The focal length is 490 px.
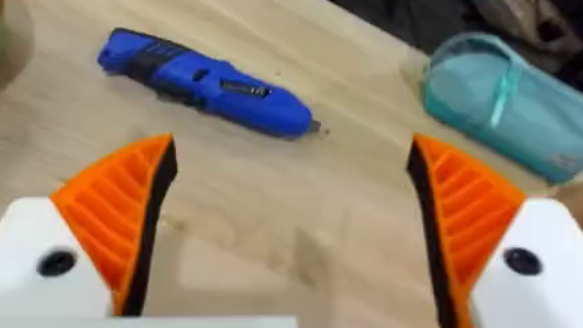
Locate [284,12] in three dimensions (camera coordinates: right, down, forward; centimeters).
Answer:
(-0.9, -18.8, 59.9)

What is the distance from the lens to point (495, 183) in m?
0.175

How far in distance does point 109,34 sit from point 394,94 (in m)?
0.350

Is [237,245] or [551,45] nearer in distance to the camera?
[237,245]

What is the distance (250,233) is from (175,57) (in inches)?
7.59

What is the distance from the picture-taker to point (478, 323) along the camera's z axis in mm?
129

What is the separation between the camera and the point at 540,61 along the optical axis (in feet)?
6.568

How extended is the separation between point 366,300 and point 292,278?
86mm

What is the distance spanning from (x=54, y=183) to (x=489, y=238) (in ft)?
1.323

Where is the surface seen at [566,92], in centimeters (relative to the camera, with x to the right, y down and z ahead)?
(34.5, -9.1, 62.1)

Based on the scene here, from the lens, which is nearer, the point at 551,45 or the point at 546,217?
the point at 546,217

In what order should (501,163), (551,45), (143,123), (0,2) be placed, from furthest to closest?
(551,45) > (501,163) > (143,123) > (0,2)

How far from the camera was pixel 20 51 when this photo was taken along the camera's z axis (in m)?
0.467

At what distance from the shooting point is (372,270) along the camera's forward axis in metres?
0.547

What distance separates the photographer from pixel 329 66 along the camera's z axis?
60.4cm

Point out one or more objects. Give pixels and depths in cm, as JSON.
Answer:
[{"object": "teal zippered pouch", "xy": [521, 108], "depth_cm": 60.7}]

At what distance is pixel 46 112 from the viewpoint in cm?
46.2

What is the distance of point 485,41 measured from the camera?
1.945 feet
